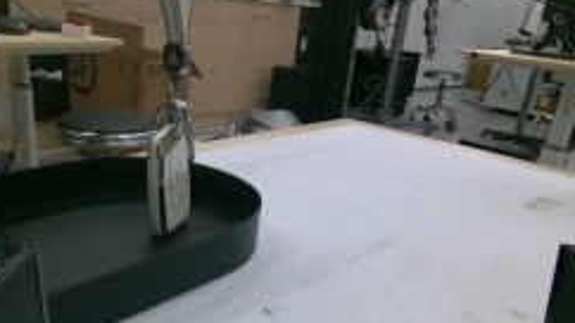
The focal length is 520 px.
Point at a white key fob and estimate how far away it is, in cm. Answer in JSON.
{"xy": [169, 146], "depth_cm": 32.3}
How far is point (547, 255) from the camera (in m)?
0.374
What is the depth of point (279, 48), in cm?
359.0
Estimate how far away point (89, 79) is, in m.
2.395
